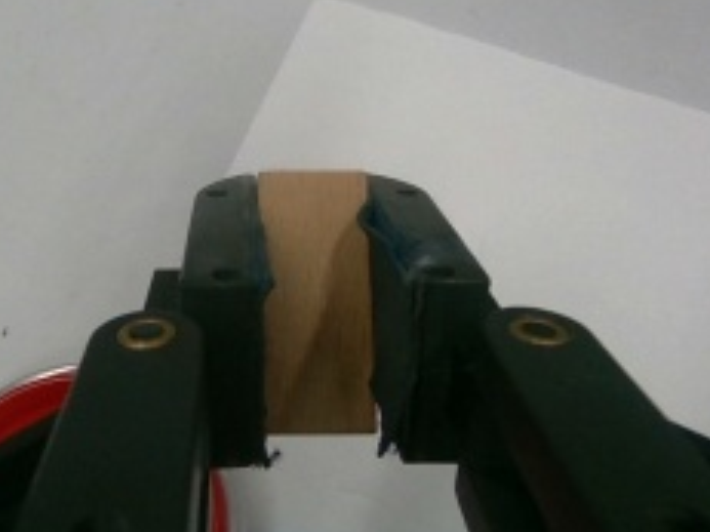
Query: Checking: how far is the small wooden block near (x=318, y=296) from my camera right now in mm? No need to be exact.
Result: Looks like 100 mm.
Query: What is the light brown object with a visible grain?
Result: It looks like a wooden block.
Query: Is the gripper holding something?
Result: Yes, an object is held between its two fingers.
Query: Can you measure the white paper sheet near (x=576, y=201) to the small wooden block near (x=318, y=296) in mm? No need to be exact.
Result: My estimate is 115 mm.
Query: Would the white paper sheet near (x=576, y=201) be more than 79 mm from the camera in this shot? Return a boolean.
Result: true
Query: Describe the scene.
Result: A dark two-fingered gripper with worn, torn padding holds a wooden block over a pale surface. A white sheet of paper lies beneath it, and part of a round red-rimmed object shows at the lower left.
